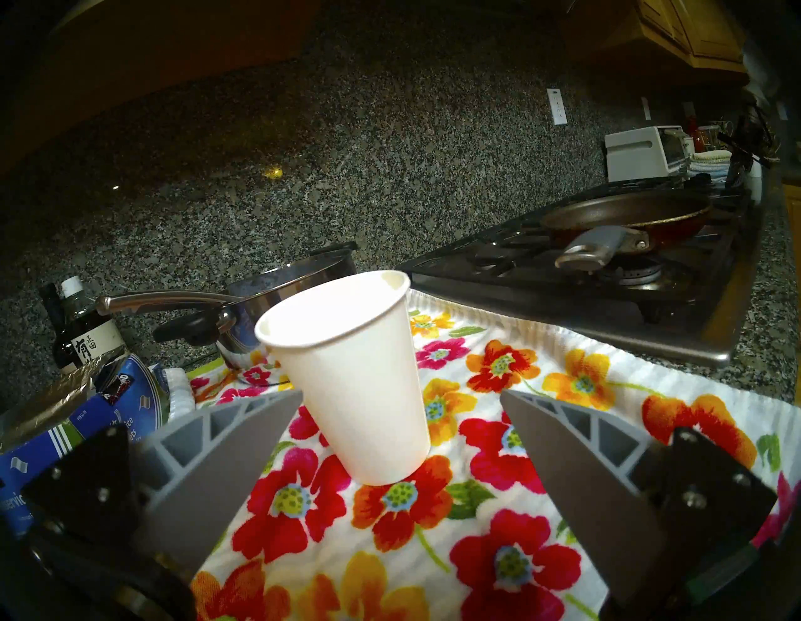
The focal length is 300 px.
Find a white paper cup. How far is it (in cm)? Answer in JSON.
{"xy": [340, 337], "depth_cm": 12.2}
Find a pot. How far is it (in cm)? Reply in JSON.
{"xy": [226, 318], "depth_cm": 28.2}
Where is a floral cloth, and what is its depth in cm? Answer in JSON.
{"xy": [468, 540], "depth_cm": 12.5}
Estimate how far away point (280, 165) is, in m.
0.52
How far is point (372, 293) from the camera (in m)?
0.19
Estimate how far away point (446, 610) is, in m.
0.10
